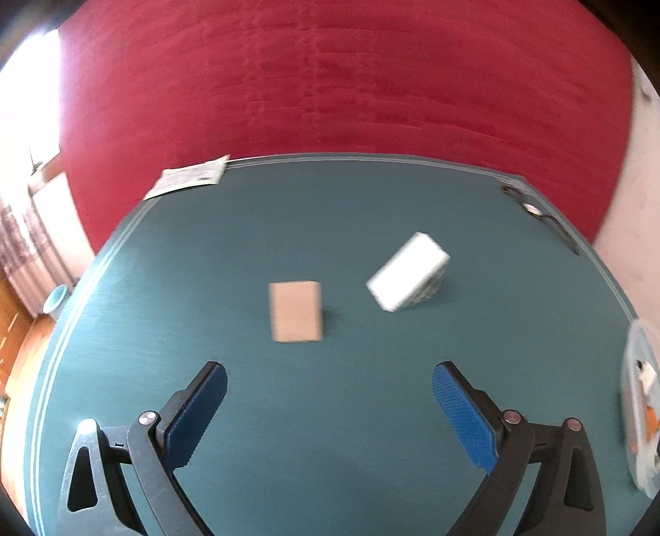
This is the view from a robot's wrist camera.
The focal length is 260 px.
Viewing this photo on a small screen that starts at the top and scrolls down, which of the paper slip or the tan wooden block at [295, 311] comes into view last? the tan wooden block
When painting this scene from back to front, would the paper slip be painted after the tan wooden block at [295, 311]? no
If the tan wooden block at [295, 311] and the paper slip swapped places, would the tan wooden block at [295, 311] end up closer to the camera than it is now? no
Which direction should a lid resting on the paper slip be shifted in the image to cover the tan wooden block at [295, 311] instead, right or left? right
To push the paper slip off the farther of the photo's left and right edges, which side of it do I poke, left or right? left
